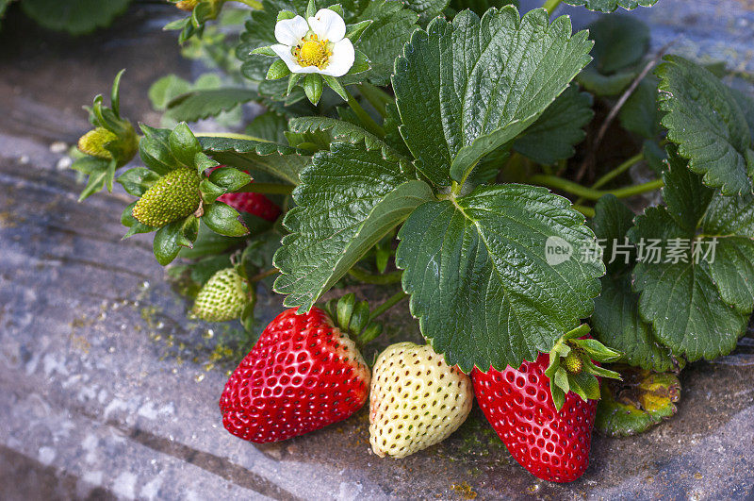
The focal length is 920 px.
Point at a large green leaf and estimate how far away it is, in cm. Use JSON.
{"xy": [498, 273], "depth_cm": 25.4}
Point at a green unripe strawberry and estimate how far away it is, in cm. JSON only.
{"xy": [169, 198], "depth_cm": 26.5}
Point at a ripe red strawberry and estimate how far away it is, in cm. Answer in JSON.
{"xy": [549, 406], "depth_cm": 26.5}
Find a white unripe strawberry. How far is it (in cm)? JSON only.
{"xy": [415, 400], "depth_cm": 26.9}
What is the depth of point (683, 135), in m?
0.264
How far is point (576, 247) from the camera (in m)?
0.249
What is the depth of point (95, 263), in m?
0.354
